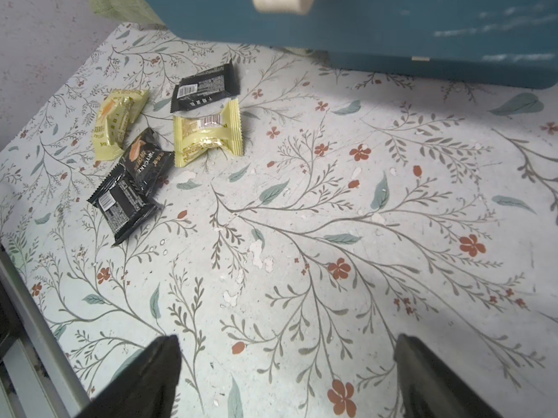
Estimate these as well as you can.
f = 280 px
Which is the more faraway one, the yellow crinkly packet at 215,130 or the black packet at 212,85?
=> the black packet
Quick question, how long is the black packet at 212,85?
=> roughly 8.3cm
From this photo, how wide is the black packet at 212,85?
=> roughly 4.1cm
